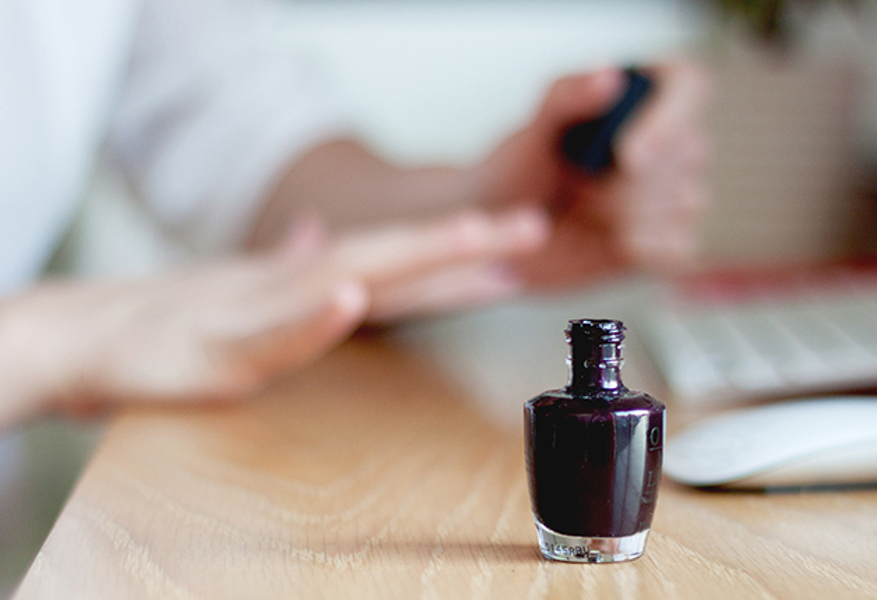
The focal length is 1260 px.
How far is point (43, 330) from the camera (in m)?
0.479
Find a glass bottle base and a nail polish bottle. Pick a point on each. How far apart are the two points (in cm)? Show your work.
Glass bottle base: pixel (590, 547), depth ≈ 29.7 cm
Nail polish bottle: pixel (594, 454), depth ≈ 29.3 cm
Difference in the image plane ≈ 2.2 cm
Depth difference = 29.7 - 29.3 = 0.4 cm
Straight-line distance = √(difference in the image plane² + depth difference²) = √(2.2² + 0.4²) = 2.2 cm
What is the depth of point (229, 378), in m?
0.471
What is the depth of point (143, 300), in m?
0.500
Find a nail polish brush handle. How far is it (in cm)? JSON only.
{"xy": [605, 127], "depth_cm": 55.4}
